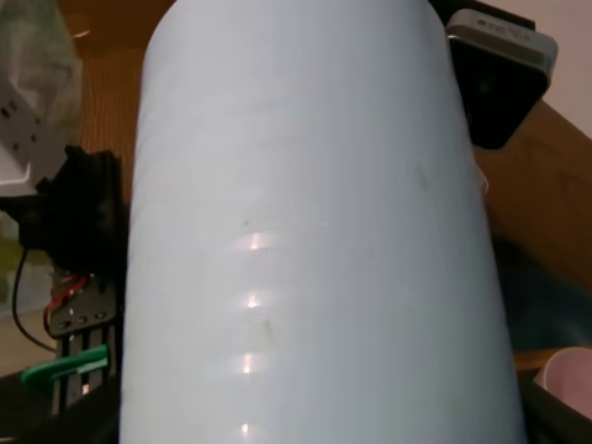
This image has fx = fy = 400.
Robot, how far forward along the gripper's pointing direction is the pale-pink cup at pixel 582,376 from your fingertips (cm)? 17.6 cm
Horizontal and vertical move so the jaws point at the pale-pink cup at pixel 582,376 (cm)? 23.1 cm right, then 18.4 cm down
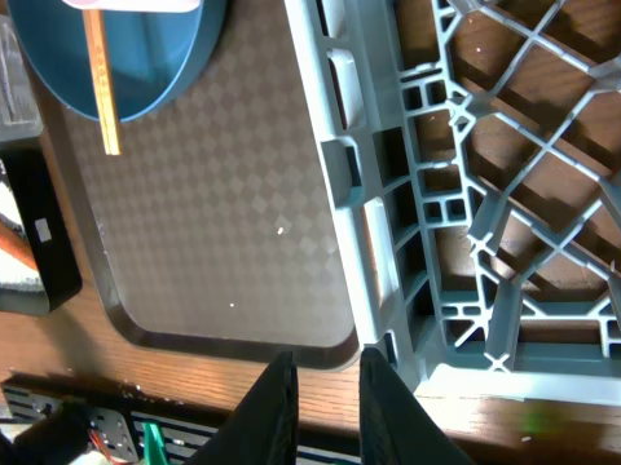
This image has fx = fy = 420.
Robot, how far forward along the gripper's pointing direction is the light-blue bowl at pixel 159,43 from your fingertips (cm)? 27.9 cm
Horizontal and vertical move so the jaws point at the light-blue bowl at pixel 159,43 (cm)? 12.4 cm left, then 6.9 cm up
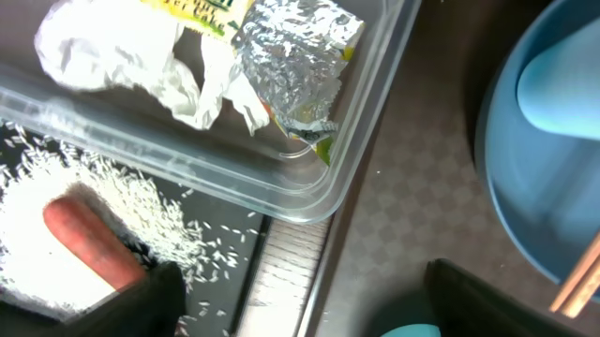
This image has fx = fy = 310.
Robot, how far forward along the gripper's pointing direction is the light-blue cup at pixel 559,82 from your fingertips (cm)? 9.7 cm
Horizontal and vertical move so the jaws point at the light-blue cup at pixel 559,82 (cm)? 14.0 cm right, then 4.2 cm up
